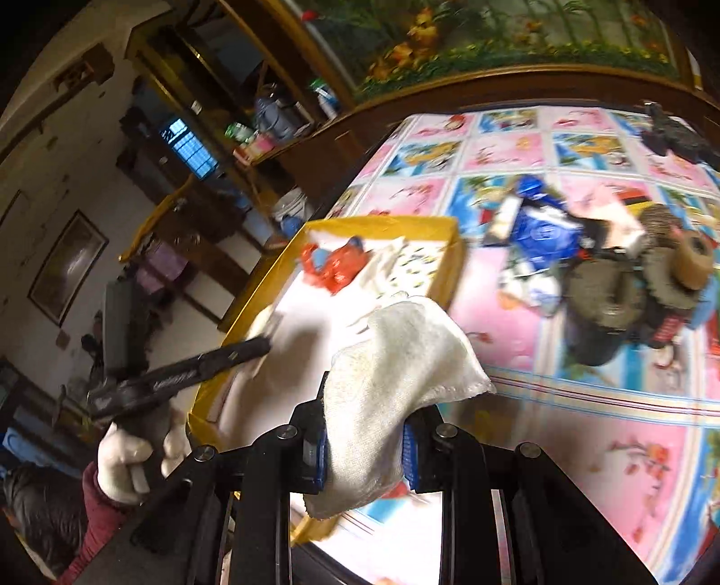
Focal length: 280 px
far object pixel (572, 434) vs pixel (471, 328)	pixel (471, 328)
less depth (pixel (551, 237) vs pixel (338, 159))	pixel (551, 237)
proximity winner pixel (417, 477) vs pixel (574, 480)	pixel (417, 477)
